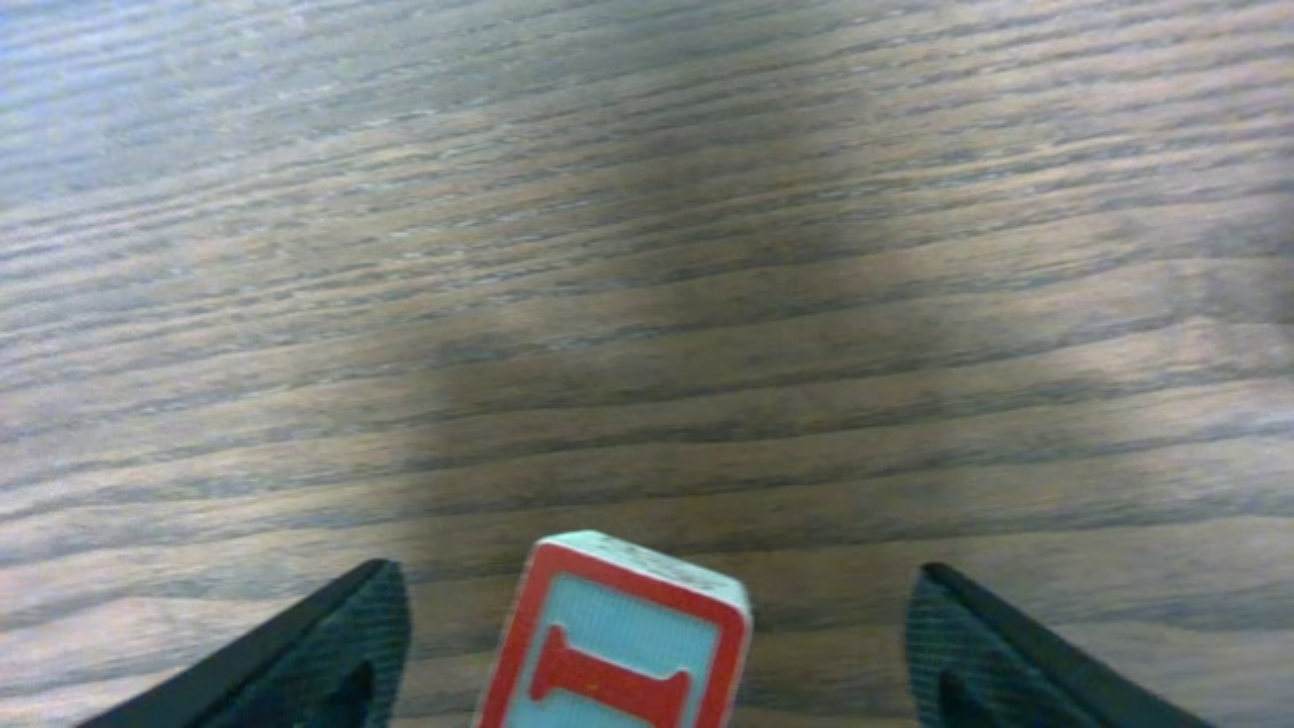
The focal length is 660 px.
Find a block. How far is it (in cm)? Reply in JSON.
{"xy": [627, 633], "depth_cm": 8.3}
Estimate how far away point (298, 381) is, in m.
0.130
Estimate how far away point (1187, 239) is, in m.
0.117
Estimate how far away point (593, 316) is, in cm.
12.6
